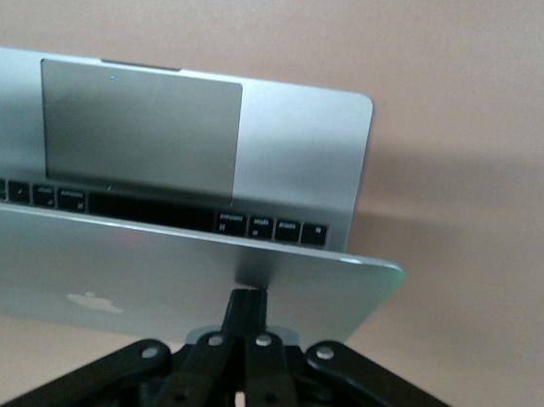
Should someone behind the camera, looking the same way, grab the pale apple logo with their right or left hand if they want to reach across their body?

right

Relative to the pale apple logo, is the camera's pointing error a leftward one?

no

